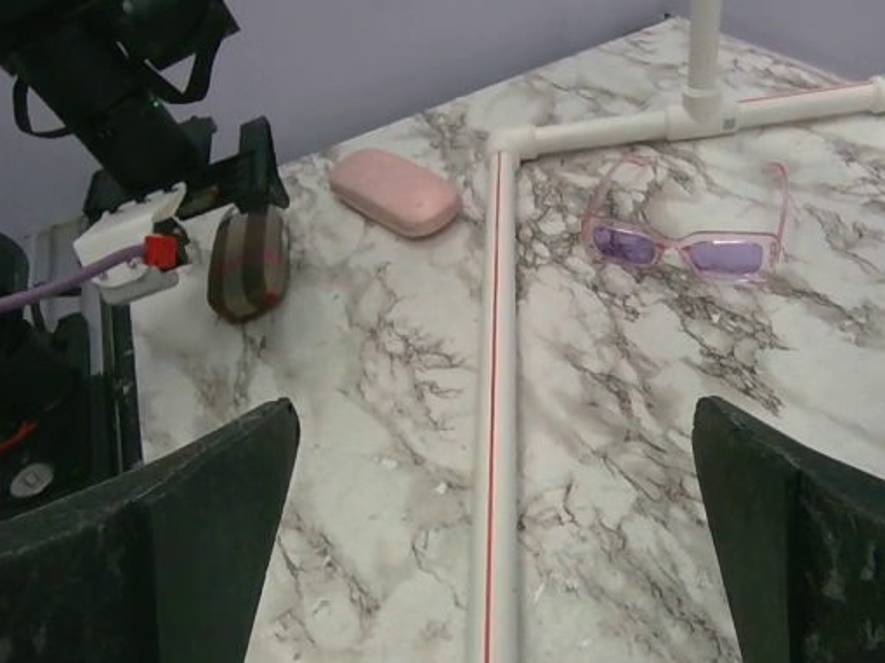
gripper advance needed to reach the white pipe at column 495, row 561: 50 millimetres
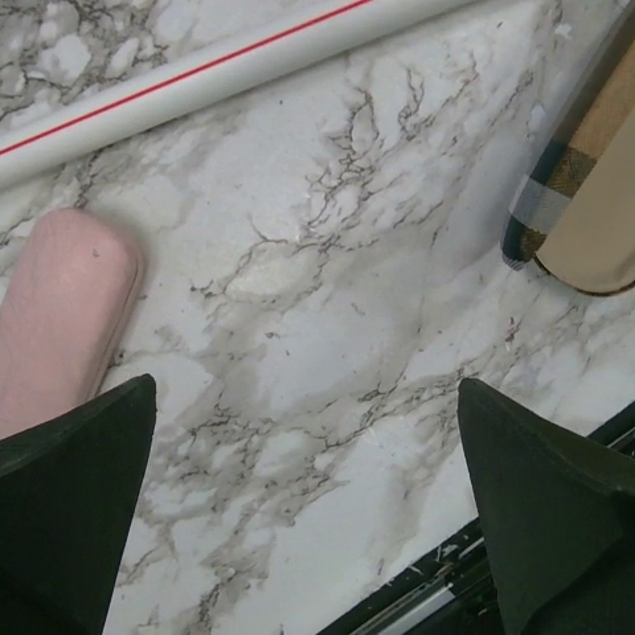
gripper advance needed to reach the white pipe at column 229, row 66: 176 millimetres
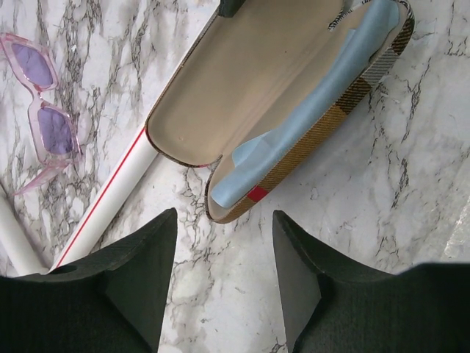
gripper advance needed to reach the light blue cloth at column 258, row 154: 49 millimetres
